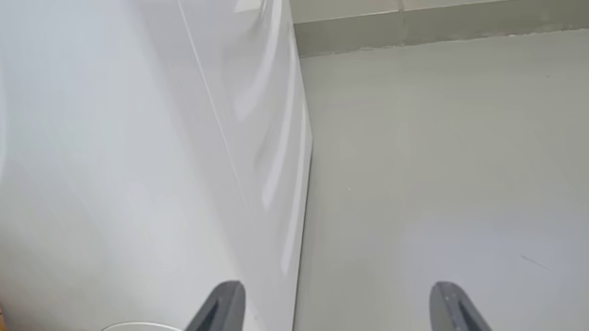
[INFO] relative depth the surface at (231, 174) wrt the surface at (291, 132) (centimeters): -22.0
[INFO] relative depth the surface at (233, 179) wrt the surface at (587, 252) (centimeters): -17.6
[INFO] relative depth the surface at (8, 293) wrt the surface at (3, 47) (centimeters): 12.8
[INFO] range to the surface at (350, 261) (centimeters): 54.1
